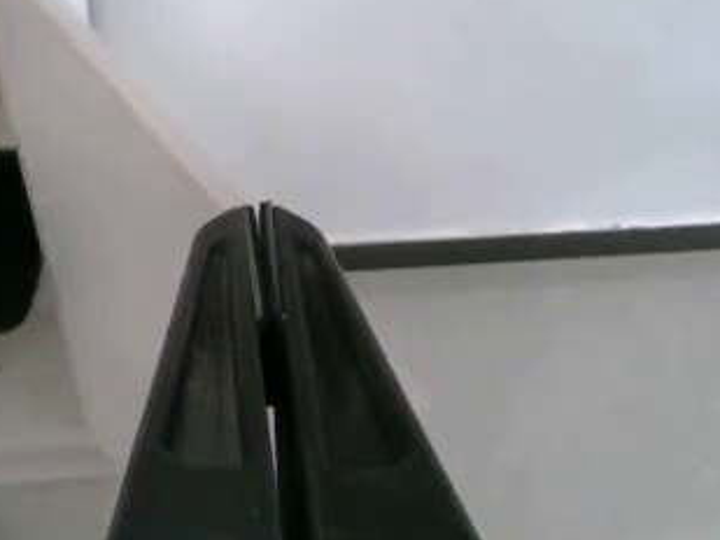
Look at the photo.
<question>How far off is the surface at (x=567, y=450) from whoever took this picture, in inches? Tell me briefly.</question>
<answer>Measured from the camera, the surface at (x=567, y=450) is 41.8 in away.</answer>
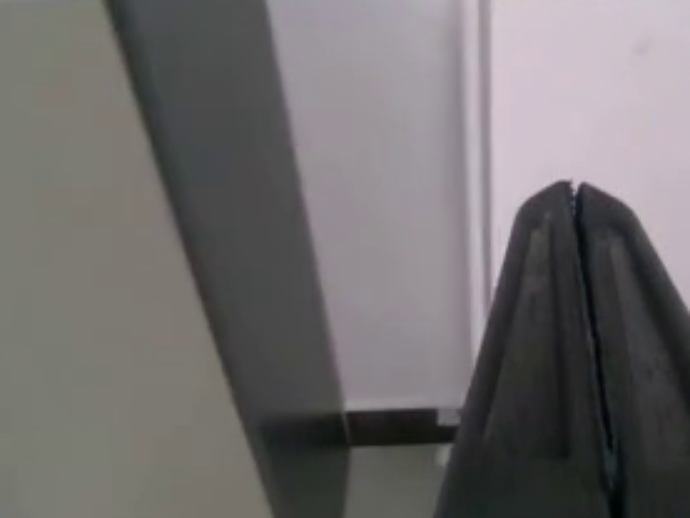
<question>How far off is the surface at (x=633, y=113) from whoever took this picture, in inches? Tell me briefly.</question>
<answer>Measured from the camera, the surface at (x=633, y=113) is 16.7 in away.</answer>
